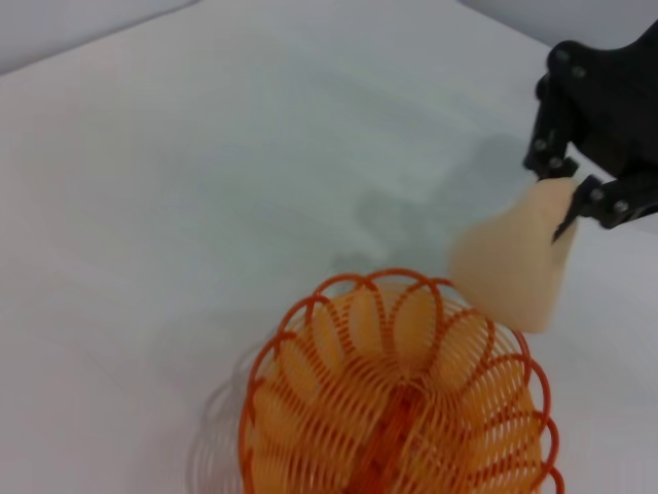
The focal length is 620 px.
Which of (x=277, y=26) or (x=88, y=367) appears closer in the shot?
(x=88, y=367)

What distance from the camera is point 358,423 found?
302 mm

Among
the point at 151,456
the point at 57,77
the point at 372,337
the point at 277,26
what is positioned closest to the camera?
the point at 151,456

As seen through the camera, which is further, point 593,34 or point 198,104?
point 593,34

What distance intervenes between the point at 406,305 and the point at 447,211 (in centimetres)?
15.3

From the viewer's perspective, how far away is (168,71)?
0.490 meters

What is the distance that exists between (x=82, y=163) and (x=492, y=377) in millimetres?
271

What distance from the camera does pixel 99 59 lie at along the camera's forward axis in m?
0.473

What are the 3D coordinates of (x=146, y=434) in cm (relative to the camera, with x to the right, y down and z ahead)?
(-7.7, 8.2, 27.8)

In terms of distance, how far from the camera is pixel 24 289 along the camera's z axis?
1.025 feet

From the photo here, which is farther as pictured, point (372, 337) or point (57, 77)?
point (57, 77)

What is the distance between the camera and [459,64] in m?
0.665

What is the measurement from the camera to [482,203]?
0.491 metres

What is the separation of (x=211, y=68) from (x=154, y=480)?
0.349 m

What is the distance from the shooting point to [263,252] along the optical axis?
1.249 feet

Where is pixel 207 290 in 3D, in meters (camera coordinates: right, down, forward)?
(-0.064, 0.023, 0.347)

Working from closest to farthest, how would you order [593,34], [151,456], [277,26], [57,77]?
[151,456]
[57,77]
[277,26]
[593,34]

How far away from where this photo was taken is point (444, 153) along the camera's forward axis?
526 mm

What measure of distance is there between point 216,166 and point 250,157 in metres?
0.029

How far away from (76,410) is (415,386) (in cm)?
16.3

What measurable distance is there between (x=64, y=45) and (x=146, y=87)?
0.234ft

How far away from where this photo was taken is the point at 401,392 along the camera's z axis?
1.054 ft

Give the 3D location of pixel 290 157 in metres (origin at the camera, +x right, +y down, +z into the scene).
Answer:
(-0.023, -0.067, 0.458)
